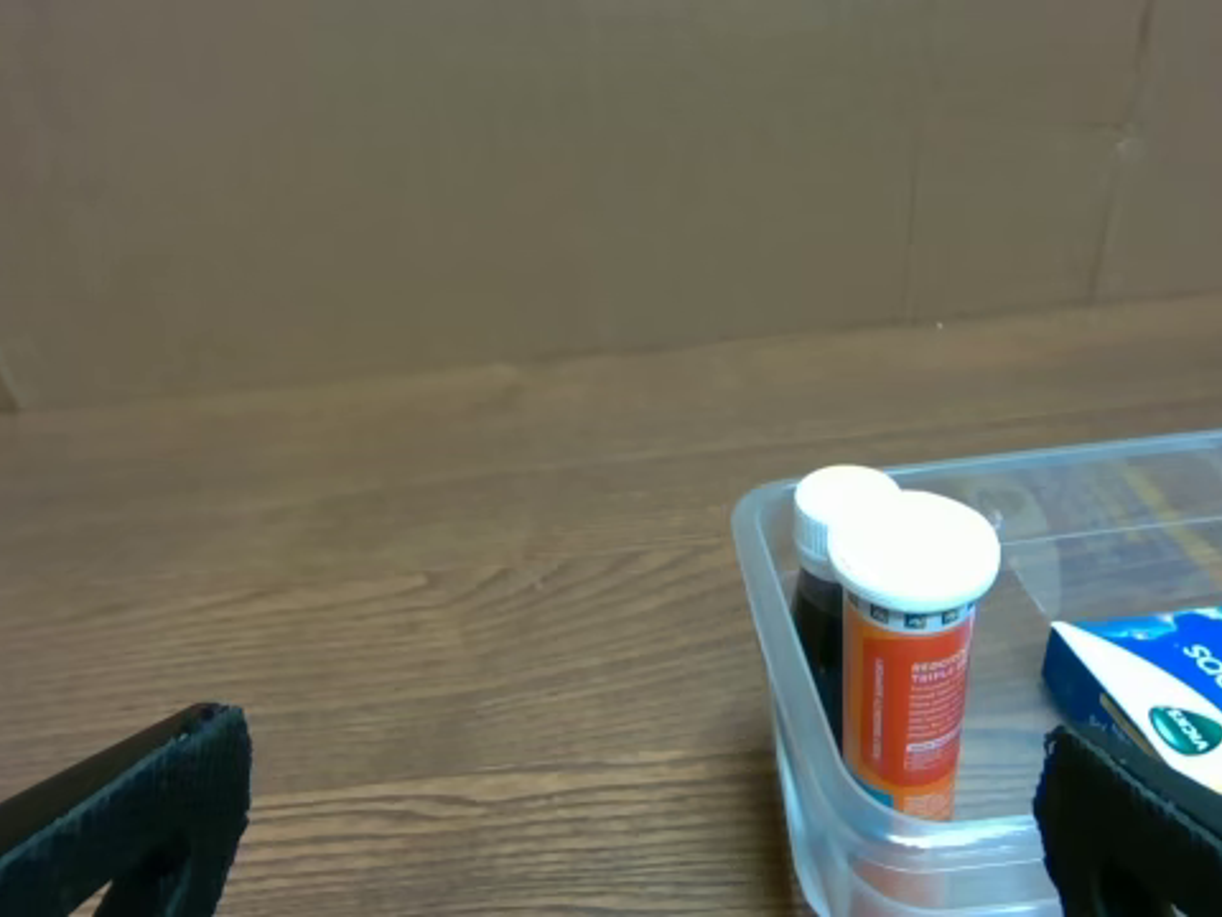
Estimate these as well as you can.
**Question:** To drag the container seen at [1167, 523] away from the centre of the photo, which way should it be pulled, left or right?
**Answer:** right

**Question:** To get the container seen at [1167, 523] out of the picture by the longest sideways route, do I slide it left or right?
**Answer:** left

